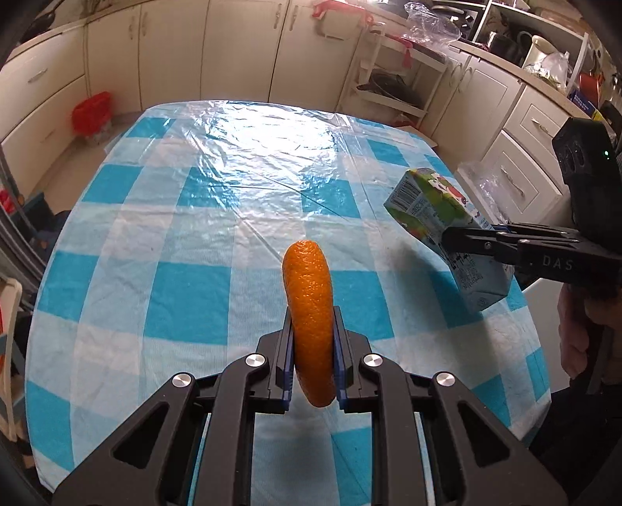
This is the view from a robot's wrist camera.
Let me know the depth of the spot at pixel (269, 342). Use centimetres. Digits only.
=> 9.1
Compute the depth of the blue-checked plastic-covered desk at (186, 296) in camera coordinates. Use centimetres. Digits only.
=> 13.7
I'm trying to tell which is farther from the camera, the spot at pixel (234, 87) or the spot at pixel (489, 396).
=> spot at pixel (234, 87)
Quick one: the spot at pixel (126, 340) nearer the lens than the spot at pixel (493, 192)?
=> Yes.
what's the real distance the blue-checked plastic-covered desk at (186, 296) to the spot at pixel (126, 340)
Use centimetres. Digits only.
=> 5.1
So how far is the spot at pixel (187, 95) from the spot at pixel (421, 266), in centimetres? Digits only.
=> 131.4
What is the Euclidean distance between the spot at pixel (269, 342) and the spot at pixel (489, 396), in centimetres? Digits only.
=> 18.9
